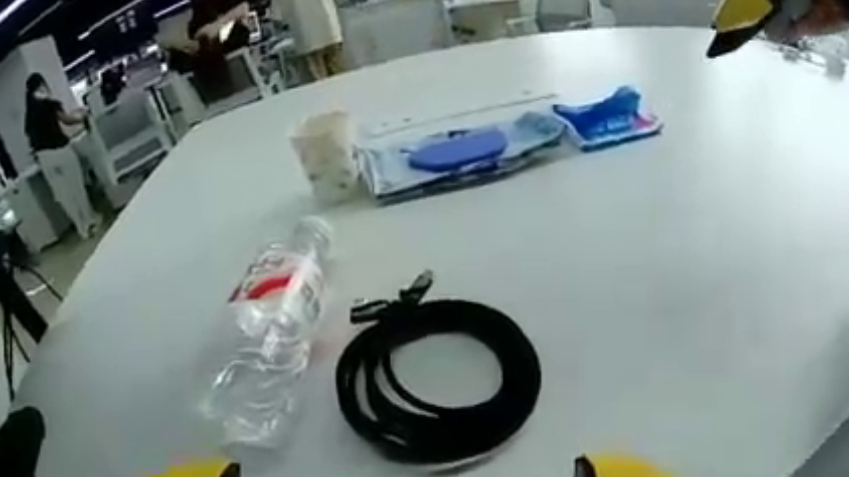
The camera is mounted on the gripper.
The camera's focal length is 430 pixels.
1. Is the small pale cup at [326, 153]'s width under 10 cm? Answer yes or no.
yes
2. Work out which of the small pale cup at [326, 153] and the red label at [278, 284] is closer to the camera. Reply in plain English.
Should be the red label.
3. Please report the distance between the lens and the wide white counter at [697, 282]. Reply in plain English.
It's roughly 23.7 cm from the lens.
